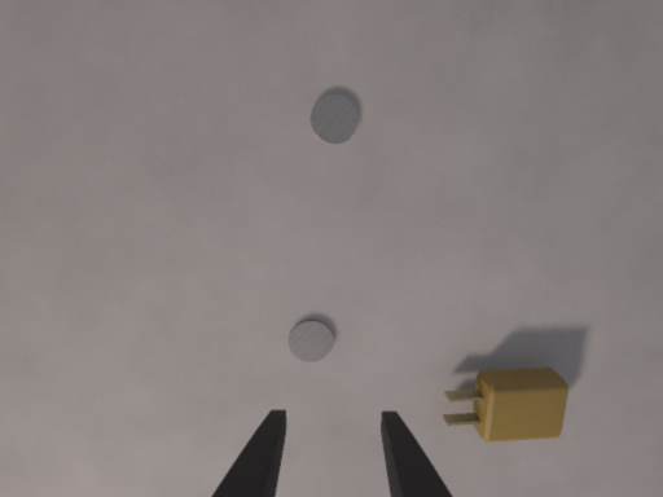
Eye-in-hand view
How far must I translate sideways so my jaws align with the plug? 0.081 metres to the right
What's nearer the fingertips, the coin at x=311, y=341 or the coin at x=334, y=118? the coin at x=311, y=341
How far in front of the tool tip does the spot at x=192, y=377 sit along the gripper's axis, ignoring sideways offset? roughly 0.079 metres
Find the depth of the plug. roughly 0.195 metres
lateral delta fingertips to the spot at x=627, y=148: 0.128 metres to the right
